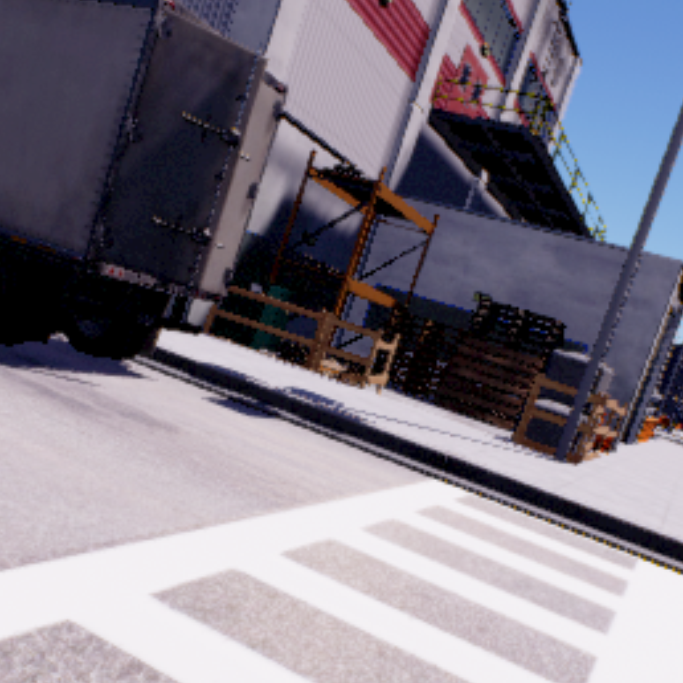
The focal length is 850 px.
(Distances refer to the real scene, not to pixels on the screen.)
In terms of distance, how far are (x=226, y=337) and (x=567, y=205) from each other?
18395mm

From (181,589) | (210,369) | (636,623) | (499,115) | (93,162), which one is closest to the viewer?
(181,589)

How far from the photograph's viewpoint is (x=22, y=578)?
3.54m

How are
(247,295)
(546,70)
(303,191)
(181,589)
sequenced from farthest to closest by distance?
(546,70) > (303,191) > (247,295) > (181,589)

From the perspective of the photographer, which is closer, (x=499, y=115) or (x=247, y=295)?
(x=247, y=295)

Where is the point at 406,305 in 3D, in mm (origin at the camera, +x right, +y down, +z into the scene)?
(1690, -885, 23513)

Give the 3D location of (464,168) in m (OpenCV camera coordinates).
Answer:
(4.17, -5.90, 30.65)

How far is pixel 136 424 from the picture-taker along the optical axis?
7587 mm

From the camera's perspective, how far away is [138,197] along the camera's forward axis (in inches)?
348

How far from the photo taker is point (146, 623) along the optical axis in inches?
138

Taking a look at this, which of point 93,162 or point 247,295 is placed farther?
point 247,295

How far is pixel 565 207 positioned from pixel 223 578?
30.1 meters

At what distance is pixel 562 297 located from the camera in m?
22.7

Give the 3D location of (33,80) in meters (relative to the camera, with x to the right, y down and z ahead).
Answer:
(-3.34, -2.76, 9.15)

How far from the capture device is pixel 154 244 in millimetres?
9035

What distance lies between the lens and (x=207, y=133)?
9.14m

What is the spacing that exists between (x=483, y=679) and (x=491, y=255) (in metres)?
19.9

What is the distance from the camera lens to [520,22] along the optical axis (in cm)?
3119

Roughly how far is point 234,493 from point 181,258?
3.74 meters

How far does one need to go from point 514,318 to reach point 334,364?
4.47 metres

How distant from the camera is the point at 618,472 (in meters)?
16.1

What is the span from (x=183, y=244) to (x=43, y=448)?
3.92m
